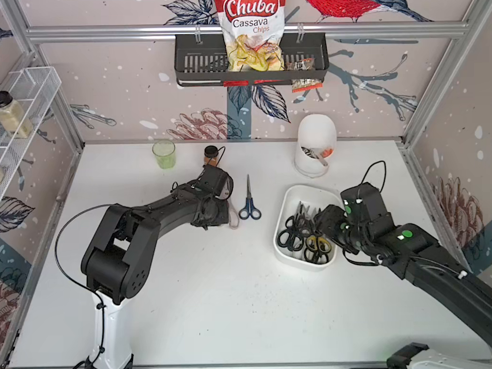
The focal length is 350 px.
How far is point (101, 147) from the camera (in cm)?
125.2
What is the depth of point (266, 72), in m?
0.899
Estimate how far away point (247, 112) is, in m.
1.210
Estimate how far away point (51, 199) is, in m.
1.132
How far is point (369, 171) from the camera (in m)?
0.609
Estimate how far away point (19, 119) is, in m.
0.771
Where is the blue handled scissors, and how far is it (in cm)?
(250, 210), 104.0 cm
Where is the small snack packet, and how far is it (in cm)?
(297, 85), 90.9 cm
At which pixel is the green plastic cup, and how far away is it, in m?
(165, 151), 1.134 m
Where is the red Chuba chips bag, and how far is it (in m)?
(251, 11), 0.824 m
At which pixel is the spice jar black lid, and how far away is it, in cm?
(6, 109), 73.9 cm
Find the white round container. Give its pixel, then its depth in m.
(318, 131), 1.074 m
